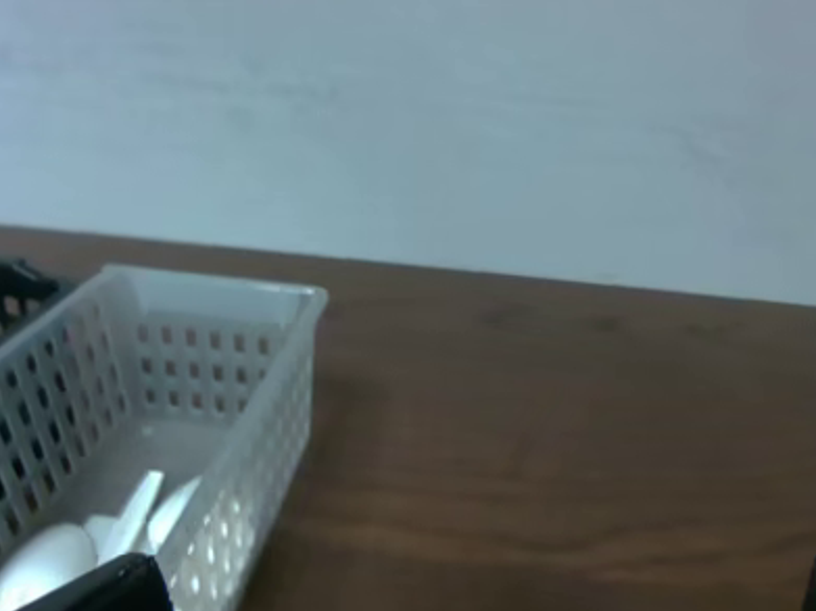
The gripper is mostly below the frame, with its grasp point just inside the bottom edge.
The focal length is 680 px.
Operator: Do we move right or left to line up with the white basket @ (153, 380)?
Robot: left
Operator: What is the depth gap between the gripper fingertips and the white basket @ (153, 380), along the approach direction only?
Robot: approx. 0.266 m
